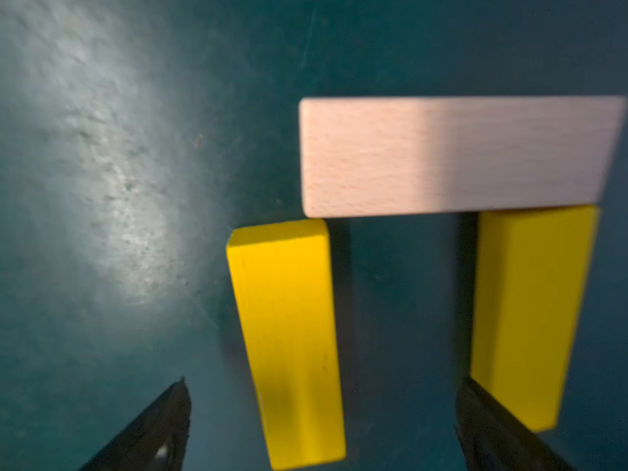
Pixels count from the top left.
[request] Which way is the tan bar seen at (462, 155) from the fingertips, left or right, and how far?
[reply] Right by 3.8 centimeters
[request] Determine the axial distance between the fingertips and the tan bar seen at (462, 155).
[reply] About 1.8 centimeters
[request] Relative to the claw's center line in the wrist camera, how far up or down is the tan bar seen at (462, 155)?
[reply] Up by 7.2 centimeters
